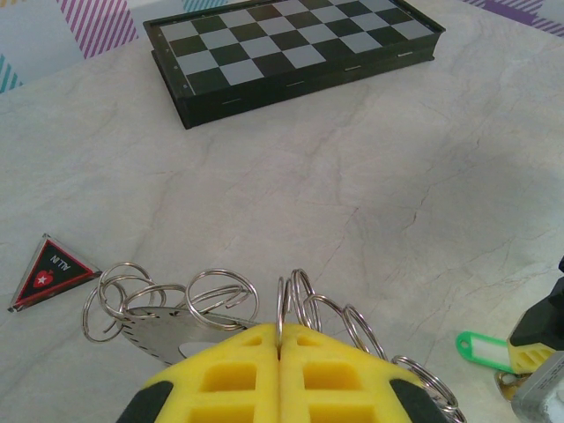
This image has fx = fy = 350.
Which is nearer to us in this shot, pixel (x=170, y=380) or pixel (x=63, y=324)? Answer: pixel (x=170, y=380)
Which is nearer to us in this shot, pixel (x=361, y=28) or pixel (x=151, y=18)? Answer: pixel (x=361, y=28)
Which is nearer to us in this shot, pixel (x=294, y=70) or pixel (x=457, y=209)? Answer: pixel (x=457, y=209)
Along the viewing direction, how far away is pixel (x=216, y=85)? Answer: approx. 0.375 metres
How far is pixel (x=216, y=85) away from pixel (x=457, y=209)? Answer: approx. 0.278 metres
